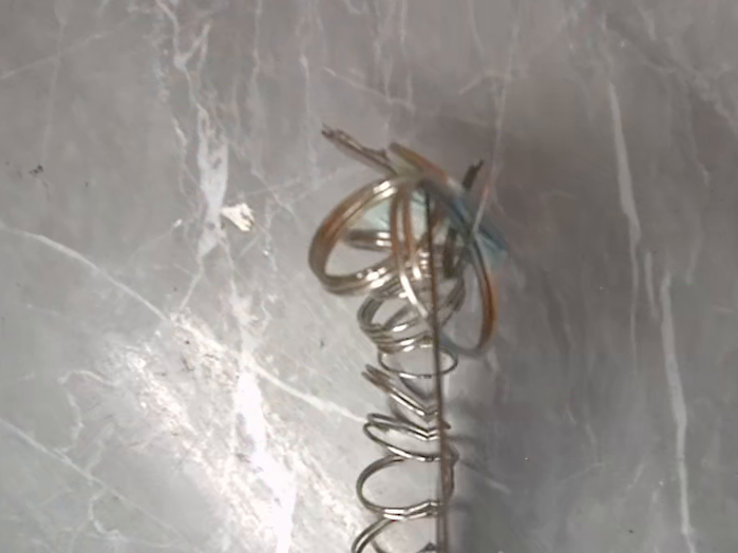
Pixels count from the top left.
Q1. Say the depth of the bluish glint at 483,231.
[A] 9 cm
[B] 17 cm
A1. [B] 17 cm

Q2. Give me the depth of point 650,535.
[A] 16 cm
[B] 35 cm
[C] 11 cm
[D] 23 cm
A2. [A] 16 cm

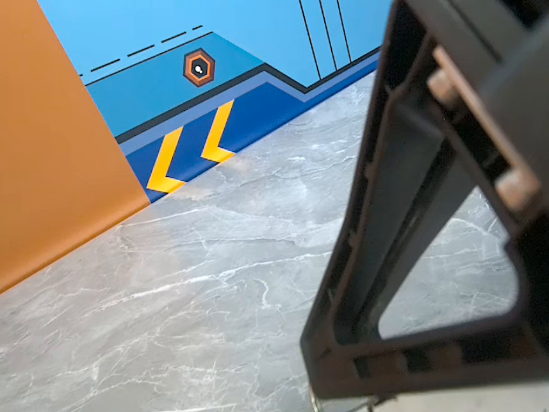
Q3. Say the depth of point 264,141.
[A] 64 cm
[B] 40 cm
A3. [A] 64 cm

Q4. Give me the depth of point 398,184.
[A] 13 cm
[B] 8 cm
A4. [B] 8 cm

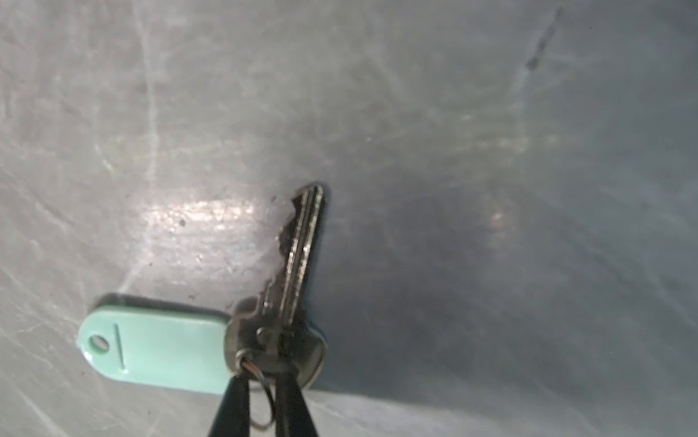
Q5. Say the depth of the pale mint tag at 159,345.
[A] 10 cm
[B] 5 cm
A5. [A] 10 cm

Q6. Give me the depth of the silver key at 298,251.
[A] 21 cm
[B] 9 cm
[C] 6 cm
[D] 13 cm
A6. [B] 9 cm

